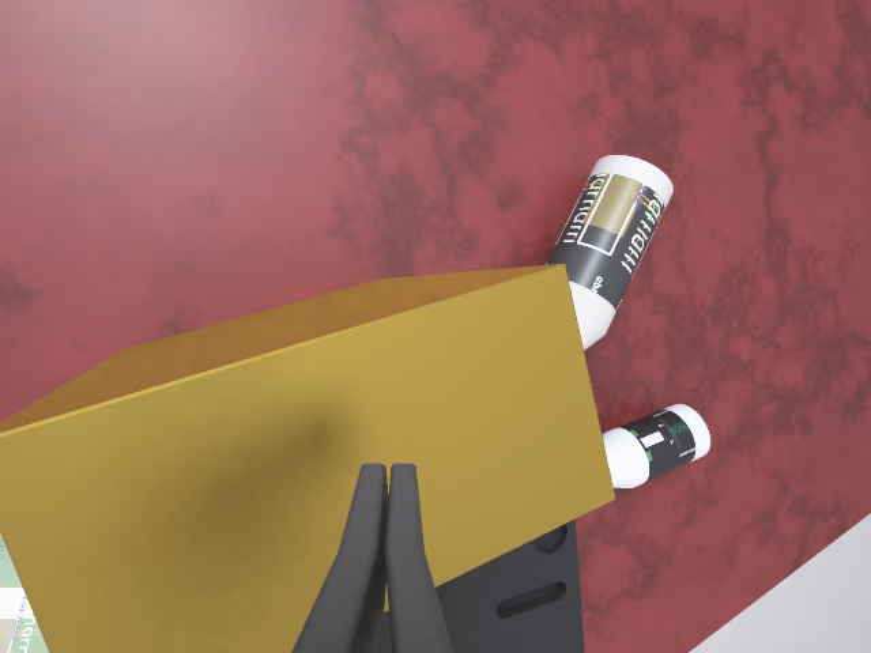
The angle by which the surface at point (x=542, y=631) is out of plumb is 90°.
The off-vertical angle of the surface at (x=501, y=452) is 90°.
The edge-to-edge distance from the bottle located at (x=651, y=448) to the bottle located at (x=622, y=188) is 6 centimeters.
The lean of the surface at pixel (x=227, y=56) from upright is 90°.
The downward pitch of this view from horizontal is 69°.
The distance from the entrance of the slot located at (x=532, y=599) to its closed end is 1 centimeter.
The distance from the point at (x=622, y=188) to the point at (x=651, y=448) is 19 centimeters.
